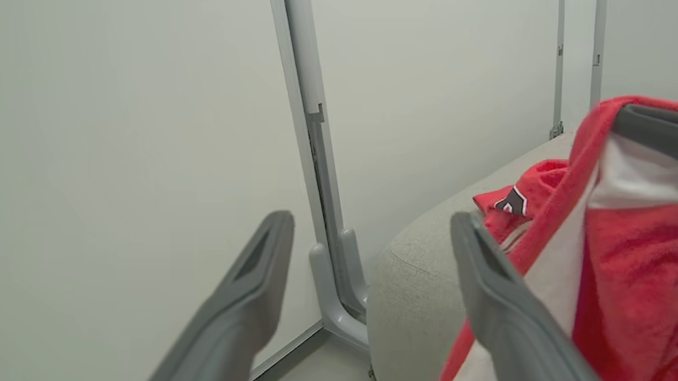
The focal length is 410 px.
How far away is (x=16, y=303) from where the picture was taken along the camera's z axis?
51.4 cm

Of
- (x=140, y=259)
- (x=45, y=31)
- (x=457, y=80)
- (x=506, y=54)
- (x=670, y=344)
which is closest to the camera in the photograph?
(x=670, y=344)

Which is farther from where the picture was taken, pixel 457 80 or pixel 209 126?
pixel 457 80

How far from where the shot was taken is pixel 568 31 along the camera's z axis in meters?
1.30

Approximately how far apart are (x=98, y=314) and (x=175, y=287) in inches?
4.04

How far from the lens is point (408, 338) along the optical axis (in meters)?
0.52

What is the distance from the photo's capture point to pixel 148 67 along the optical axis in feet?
1.86

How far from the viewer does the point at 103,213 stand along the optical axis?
561mm

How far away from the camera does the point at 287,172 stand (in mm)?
741

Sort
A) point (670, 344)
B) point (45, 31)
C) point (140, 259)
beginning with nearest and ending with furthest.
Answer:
1. point (670, 344)
2. point (45, 31)
3. point (140, 259)

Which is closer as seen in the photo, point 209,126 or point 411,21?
point 209,126

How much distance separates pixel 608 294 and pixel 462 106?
0.96 m

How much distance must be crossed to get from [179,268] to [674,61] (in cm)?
139.1

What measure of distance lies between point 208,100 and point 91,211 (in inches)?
8.46

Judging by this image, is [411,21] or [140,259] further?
[411,21]

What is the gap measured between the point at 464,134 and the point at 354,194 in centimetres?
41.1

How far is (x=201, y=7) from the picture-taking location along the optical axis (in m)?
0.60

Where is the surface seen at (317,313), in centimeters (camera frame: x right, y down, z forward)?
(-4.1, 25.3, 85.2)

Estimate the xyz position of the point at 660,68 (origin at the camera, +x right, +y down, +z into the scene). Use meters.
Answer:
(0.966, -0.370, 1.123)

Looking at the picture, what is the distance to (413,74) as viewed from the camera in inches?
35.64

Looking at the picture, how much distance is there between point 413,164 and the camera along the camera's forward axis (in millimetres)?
966

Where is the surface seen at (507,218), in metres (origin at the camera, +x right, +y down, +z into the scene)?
(0.183, 0.030, 0.429)

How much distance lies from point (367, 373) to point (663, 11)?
126.9 cm
